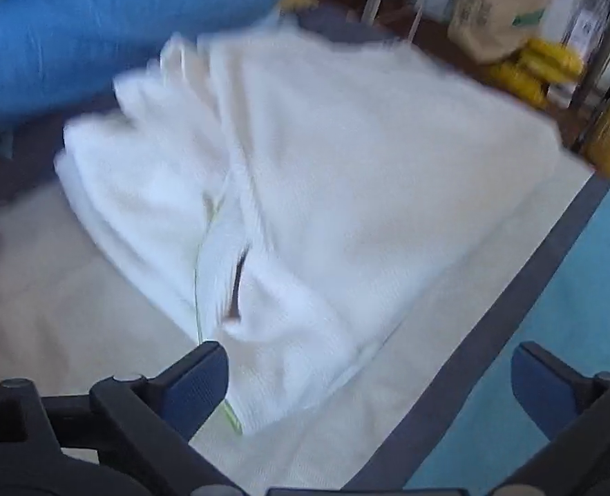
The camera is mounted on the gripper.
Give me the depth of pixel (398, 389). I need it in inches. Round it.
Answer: 13 in.
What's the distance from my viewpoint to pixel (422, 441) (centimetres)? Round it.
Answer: 30 cm.
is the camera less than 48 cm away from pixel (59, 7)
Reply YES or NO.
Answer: YES.
